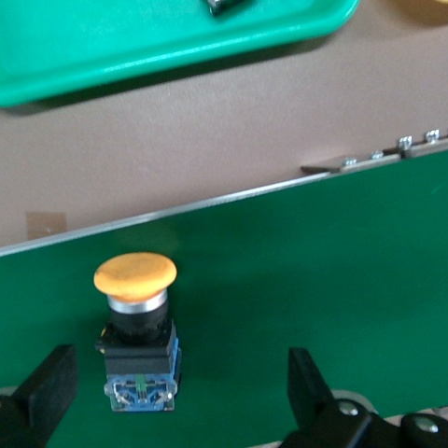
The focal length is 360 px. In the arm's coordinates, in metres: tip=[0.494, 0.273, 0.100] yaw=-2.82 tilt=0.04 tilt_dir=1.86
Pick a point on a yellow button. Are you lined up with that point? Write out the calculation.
Yellow button: pixel (137, 328)
Going straight down, the gripper lands at: (189, 322)
Gap right in the picture ≈ -0.023 m
Gap up in the picture ≈ 0.010 m
Picture right, in the arm's axes = (cos(yaw), sin(yaw)) = (cos(-2.82), sin(-2.82)) = (-0.949, -0.316)
Picture up, in the arm's axes = (-sin(yaw), cos(yaw)) = (0.316, -0.949)
Move = gap right × picture right + gap up × picture up = -0.023 × (-0.949, -0.316) + 0.010 × (0.316, -0.949) = (0.025, -0.002) m
Goal = tip + move = (0.494, 0.273) + (0.025, -0.002) = (0.519, 0.271) m
Length of the move = √(0.025² + (-0.002)²) = 0.025 m
Lined up (within 0.02 m)? 0.025 ≥ 0.02, so no
